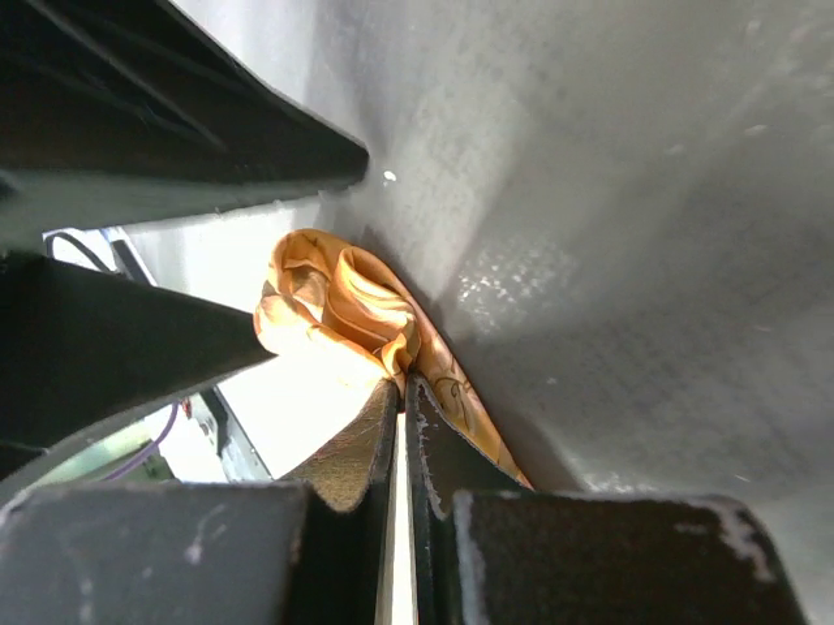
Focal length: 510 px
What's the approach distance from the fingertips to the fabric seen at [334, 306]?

1.5 cm

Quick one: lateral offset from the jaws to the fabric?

left by 2.0 cm

